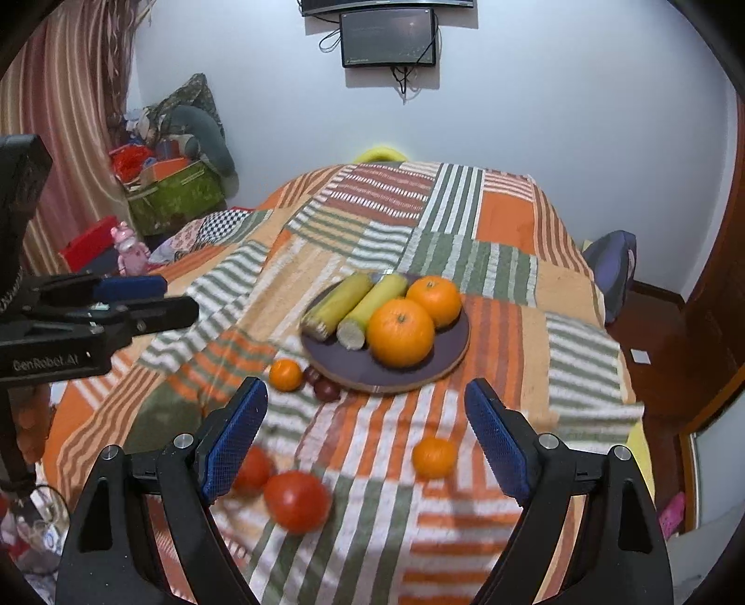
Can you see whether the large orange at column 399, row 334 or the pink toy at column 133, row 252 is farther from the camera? The pink toy.
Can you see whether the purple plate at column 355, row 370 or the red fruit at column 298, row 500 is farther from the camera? The purple plate.
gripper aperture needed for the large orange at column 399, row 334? roughly 2.6in
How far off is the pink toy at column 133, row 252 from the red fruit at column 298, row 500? Somewhere around 39.5in.
